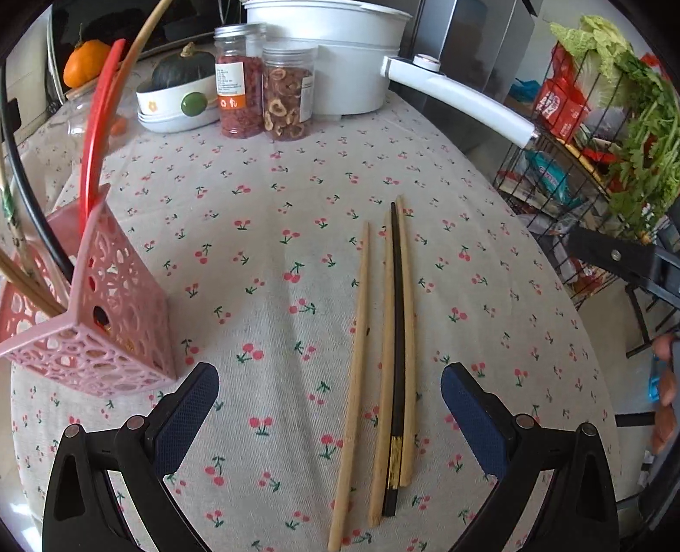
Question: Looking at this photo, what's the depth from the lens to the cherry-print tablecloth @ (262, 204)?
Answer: approximately 22.0 centimeters

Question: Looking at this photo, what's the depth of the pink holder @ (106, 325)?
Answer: approximately 7.7 centimeters

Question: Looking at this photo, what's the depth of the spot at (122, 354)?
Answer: approximately 8.6 centimeters

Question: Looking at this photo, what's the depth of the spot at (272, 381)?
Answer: approximately 14.3 centimeters

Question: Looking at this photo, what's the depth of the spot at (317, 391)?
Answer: approximately 14.5 centimeters

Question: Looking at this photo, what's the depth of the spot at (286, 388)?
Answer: approximately 14.2 centimeters

